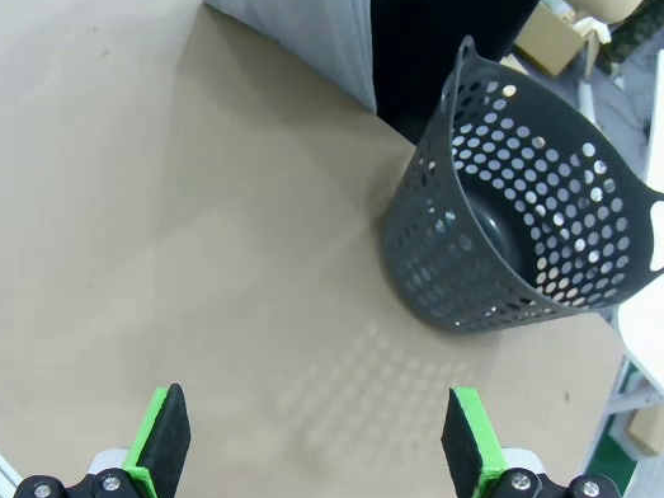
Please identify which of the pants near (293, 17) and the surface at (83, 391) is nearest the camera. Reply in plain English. The surface at (83, 391) sits closer.
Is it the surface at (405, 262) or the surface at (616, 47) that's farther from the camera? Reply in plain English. The surface at (616, 47) sits farther back.
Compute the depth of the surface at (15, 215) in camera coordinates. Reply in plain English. It's about 41.4 centimeters away.
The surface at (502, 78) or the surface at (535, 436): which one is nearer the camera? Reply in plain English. The surface at (502, 78) is the nearer one.
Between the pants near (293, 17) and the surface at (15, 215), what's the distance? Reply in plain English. Roughly 38.3 centimeters in a straight line.
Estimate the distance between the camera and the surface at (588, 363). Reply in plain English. 53.7 centimeters, roughly.
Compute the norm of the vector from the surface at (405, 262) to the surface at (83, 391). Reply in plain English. Somewhere around 33.4 centimeters.
